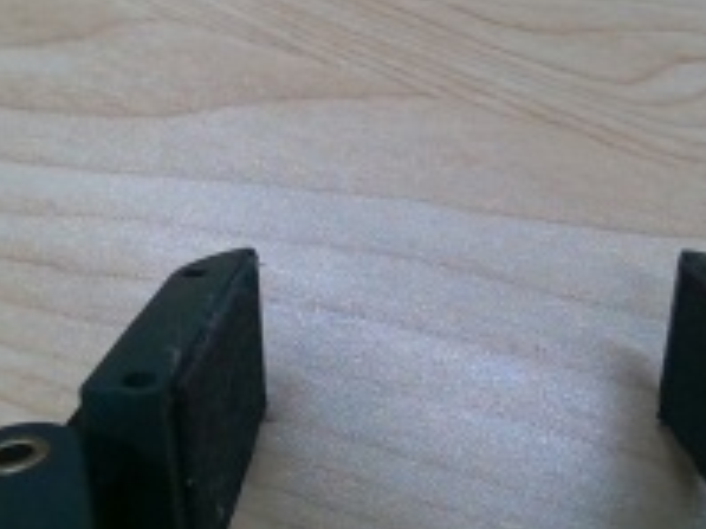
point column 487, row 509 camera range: 4.0 inches
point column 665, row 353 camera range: 4.0 inches
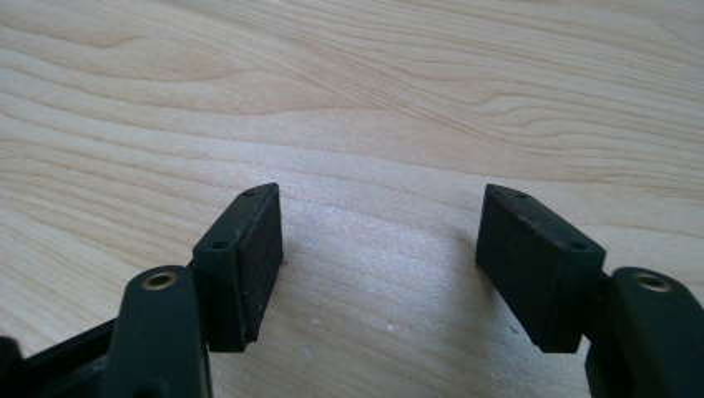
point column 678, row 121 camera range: 5.4 inches
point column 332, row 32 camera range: 6.3 inches
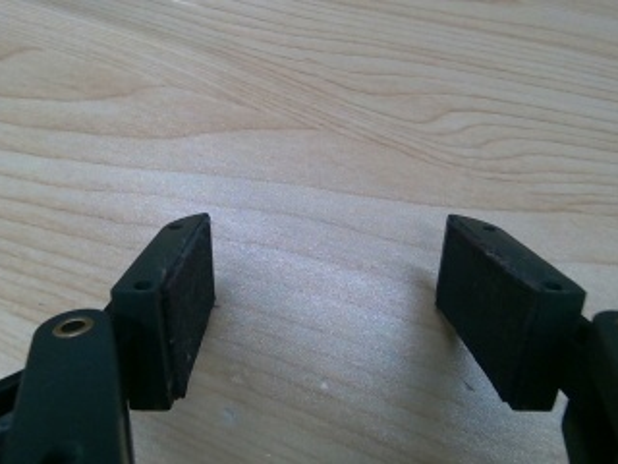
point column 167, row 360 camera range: 2.7 inches
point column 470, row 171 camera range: 5.2 inches
